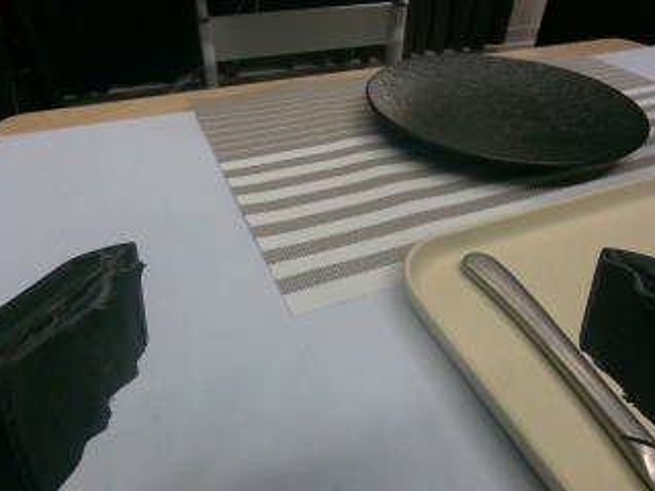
Need depth of the round black plate at pixel [506, 109] from the camera. [metres] Number only.
0.369

Need depth of the beige tray at pixel [461, 254] from the camera. [metres] Number only.
0.233

Need depth of the table knife at pixel [553, 346] from the camera. [metres] Number only.
0.188

Need depth of pixel [594, 31] from the camera. [metres] Number only.
1.231

